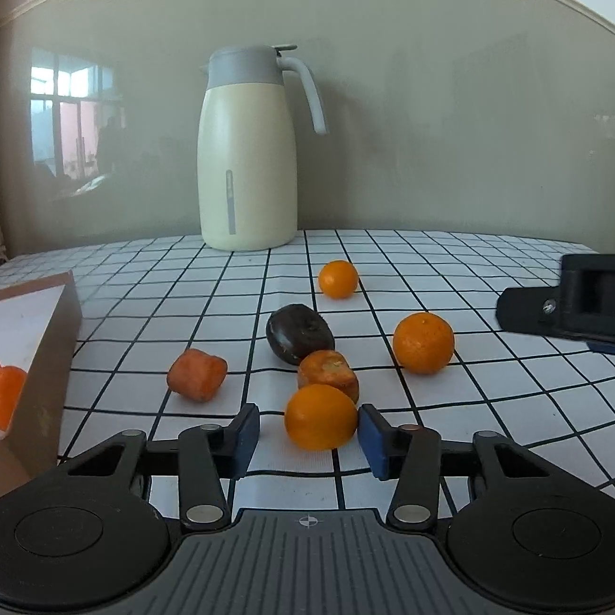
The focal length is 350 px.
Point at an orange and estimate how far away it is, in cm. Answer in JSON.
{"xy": [320, 417], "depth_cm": 13.9}
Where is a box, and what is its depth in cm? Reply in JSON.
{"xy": [29, 323], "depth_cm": 25.0}
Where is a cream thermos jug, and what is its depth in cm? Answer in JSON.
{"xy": [247, 139], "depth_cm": 37.6}
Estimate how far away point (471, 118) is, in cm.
48.1
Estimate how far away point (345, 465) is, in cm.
15.4
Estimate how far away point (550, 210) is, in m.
0.55
